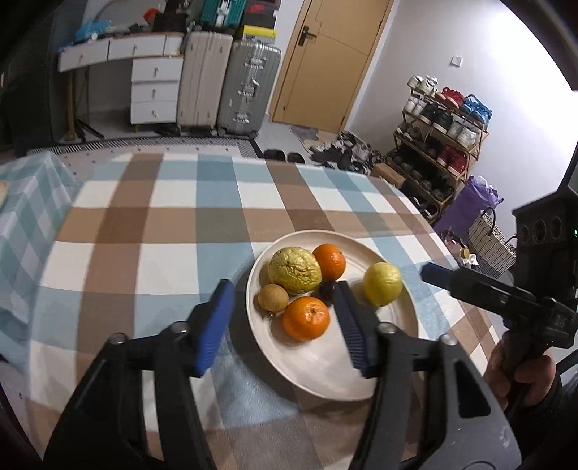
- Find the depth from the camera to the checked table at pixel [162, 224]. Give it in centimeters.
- about 24.1cm
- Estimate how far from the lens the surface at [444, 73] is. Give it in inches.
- about 47.2in
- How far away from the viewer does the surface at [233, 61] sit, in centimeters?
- about 115.4cm
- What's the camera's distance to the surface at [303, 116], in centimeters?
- about 220.2cm
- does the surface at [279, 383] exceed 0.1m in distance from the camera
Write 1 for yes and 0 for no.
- 1
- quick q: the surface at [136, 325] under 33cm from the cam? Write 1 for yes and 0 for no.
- 1
